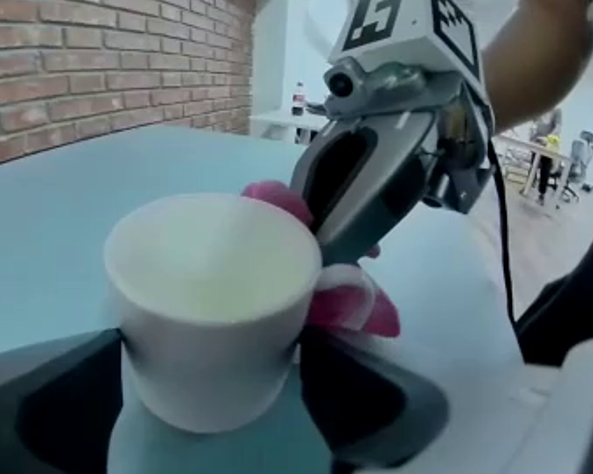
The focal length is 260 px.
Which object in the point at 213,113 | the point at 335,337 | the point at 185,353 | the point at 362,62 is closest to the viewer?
the point at 185,353

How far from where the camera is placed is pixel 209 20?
0.68 metres

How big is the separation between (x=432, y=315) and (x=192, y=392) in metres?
0.22

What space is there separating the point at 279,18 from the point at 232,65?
327 millimetres

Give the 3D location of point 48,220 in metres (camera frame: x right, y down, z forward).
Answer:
(-0.259, -0.010, 0.198)

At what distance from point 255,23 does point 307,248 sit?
128.3 centimetres

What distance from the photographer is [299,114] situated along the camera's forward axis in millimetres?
1059

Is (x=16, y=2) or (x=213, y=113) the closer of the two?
(x=16, y=2)

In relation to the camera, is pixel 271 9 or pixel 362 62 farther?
pixel 271 9

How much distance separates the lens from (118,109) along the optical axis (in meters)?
0.49

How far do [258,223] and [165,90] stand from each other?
0.74 meters

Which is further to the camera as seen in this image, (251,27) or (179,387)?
(251,27)

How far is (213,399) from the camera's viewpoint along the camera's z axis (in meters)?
0.10

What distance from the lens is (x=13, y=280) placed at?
0.13m

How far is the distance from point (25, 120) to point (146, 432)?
53.9 cm

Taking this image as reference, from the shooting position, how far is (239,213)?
0.368 feet

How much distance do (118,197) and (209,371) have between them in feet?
0.91

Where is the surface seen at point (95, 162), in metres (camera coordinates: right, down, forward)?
(-0.326, -0.121, 0.338)

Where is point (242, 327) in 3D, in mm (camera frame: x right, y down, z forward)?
(-17, 31, 88)

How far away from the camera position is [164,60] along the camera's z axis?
56.9cm

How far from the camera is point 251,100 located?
1.16 meters

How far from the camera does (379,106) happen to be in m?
0.16

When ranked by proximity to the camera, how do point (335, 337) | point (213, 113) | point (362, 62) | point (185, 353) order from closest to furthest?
point (185, 353)
point (335, 337)
point (362, 62)
point (213, 113)
